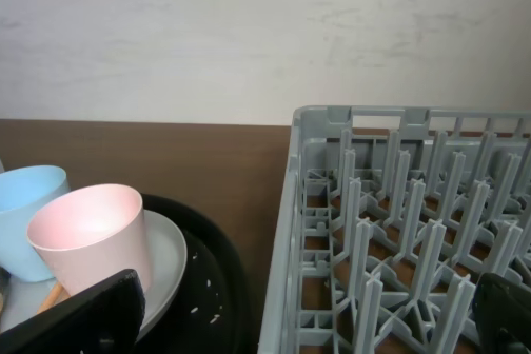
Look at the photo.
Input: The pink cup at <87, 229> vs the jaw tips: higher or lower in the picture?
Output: Higher
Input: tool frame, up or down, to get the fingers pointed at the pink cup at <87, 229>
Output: Down
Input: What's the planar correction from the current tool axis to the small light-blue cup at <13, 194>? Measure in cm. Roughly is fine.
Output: 26 cm to the left, 8 cm down
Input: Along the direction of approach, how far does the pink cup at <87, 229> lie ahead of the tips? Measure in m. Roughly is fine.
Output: 0.16 m
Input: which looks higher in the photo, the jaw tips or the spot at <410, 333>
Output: The jaw tips
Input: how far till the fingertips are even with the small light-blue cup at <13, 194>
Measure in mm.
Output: 192 mm
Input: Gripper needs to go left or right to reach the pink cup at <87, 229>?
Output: Left
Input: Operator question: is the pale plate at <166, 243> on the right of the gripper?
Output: Nope
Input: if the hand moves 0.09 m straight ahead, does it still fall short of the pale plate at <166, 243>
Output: Yep
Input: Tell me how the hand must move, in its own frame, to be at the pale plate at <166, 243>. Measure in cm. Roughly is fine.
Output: 14 cm to the left, 14 cm down, 20 cm forward
